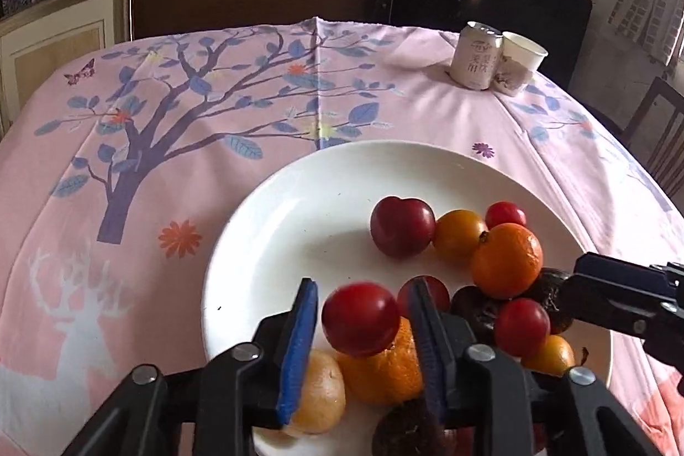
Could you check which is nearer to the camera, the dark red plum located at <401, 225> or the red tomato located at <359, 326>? the red tomato
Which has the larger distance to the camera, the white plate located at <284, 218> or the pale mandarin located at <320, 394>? the white plate
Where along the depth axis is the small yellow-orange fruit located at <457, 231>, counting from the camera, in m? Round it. 0.21 m
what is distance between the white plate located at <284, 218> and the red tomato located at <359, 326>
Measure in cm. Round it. 12 cm
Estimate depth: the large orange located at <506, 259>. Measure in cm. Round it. 17 cm
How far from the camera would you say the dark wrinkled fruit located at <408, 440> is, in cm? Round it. 12 cm
